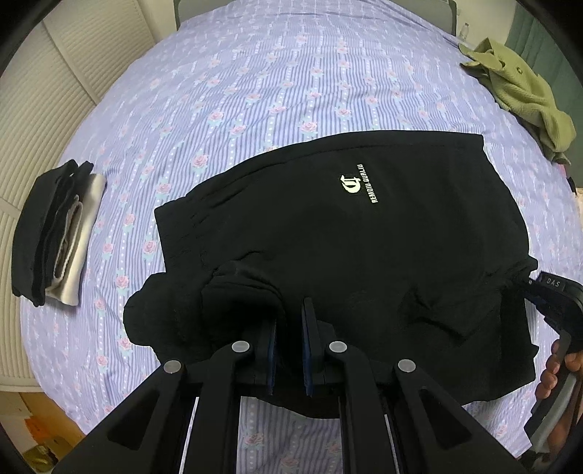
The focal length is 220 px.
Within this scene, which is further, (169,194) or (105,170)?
(105,170)

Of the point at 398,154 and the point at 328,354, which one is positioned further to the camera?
the point at 398,154

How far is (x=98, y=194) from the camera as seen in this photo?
0.958ft

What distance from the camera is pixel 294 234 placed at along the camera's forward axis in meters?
0.22

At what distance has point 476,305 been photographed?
0.17 m

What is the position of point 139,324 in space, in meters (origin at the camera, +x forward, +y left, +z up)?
(0.114, 0.096, -0.049)

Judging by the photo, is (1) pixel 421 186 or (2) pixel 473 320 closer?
(2) pixel 473 320

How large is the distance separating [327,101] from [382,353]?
13.44 inches

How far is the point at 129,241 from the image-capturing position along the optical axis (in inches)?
10.11

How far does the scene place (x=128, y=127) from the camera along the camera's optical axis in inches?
13.41

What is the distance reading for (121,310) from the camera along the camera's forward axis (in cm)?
23.3

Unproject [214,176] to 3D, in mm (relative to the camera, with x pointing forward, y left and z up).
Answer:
(256, 91, 88)

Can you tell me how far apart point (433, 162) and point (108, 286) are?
0.49 metres

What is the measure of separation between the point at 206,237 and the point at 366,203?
17.7 centimetres

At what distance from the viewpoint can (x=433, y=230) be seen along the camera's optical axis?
21.4 centimetres

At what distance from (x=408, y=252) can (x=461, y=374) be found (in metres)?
0.14

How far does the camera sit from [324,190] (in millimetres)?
238
